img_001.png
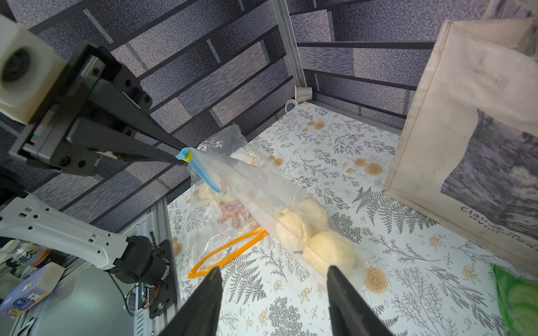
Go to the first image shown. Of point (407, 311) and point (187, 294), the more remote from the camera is point (187, 294).
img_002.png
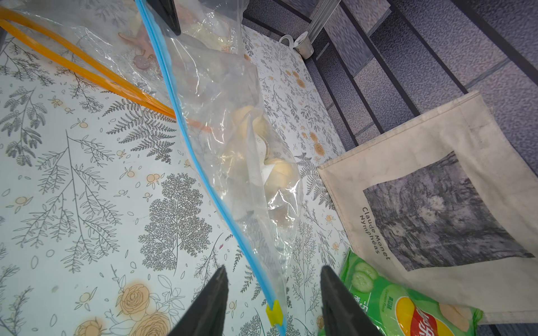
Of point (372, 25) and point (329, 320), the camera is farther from point (372, 25).
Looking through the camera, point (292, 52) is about 76 cm away.
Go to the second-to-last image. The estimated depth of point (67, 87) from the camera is 15 cm.
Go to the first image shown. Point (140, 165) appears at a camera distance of 67 cm.
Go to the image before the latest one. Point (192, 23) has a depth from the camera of 57 cm.
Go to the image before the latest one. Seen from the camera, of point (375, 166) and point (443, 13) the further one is point (375, 166).
